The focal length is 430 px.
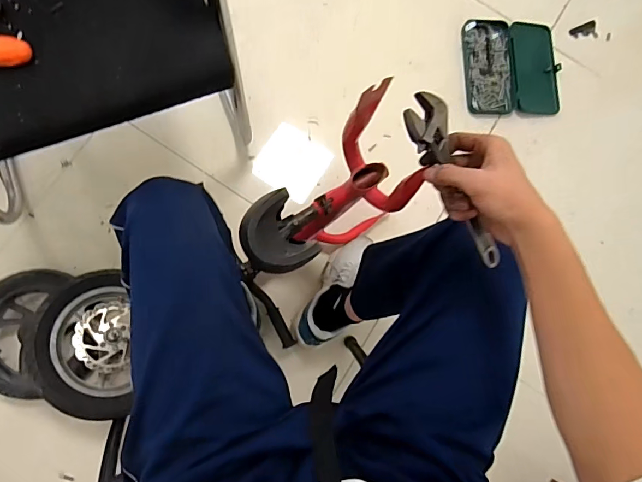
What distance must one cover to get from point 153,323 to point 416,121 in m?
0.338

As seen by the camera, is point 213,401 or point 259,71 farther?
point 259,71

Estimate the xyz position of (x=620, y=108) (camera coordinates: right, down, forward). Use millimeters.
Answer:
(748, -332, 1144)

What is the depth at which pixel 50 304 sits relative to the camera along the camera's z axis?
2.626ft

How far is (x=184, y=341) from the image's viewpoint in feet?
1.477

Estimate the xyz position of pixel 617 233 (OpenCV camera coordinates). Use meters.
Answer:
(0.766, -0.019, 1.185)

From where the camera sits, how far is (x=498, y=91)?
1.118 meters

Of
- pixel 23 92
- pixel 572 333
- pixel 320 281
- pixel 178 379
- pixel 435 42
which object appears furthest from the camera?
pixel 435 42

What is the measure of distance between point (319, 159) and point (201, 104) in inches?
11.72

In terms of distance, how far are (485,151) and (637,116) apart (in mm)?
986

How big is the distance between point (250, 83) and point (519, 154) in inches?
27.85

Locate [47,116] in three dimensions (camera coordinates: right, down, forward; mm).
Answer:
(-344, -157, 519)

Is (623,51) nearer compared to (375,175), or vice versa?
(375,175)

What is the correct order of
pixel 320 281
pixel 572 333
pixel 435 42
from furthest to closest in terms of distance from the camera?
pixel 435 42, pixel 320 281, pixel 572 333

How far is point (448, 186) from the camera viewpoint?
0.426 m

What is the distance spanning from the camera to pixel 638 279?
1.203 meters

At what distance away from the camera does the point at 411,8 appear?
1.118 metres

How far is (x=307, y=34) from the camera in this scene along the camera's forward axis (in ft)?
3.523

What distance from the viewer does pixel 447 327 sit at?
1.752 feet

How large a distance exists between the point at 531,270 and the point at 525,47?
941mm

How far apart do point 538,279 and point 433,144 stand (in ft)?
0.507

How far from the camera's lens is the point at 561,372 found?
1.250 ft
